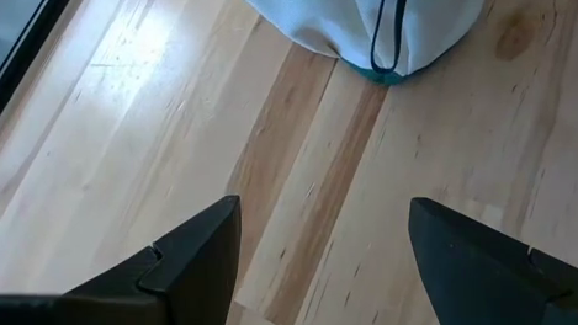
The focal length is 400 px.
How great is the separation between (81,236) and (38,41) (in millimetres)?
262

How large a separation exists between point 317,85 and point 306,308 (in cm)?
15.7

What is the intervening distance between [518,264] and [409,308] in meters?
0.175

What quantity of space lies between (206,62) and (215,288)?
29.6cm

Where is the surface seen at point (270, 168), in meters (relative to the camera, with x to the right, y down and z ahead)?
(-0.014, 0.004, 0.291)

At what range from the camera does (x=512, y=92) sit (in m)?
0.246

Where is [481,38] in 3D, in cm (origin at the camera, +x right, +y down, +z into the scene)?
(12.9, -8.3, 26.4)

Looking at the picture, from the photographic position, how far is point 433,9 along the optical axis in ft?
0.656

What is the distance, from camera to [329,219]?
10.34 inches

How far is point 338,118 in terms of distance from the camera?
0.284 m

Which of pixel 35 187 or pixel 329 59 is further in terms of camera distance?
pixel 35 187

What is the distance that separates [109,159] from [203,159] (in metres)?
0.101

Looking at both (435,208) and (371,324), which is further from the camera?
(371,324)

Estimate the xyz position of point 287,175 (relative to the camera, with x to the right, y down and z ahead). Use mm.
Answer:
(-1, 9, 284)

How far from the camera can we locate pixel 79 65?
16.43 inches

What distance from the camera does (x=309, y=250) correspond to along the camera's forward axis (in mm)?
261

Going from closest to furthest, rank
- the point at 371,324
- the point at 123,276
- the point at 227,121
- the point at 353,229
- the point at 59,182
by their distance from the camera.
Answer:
1. the point at 123,276
2. the point at 371,324
3. the point at 353,229
4. the point at 227,121
5. the point at 59,182

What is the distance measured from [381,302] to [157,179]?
198 mm

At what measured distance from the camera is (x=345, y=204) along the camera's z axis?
0.859ft

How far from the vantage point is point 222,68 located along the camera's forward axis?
1.119ft

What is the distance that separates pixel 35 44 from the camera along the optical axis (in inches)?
17.79

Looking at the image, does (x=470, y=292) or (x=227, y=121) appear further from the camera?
(x=227, y=121)

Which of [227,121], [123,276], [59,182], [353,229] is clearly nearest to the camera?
[123,276]
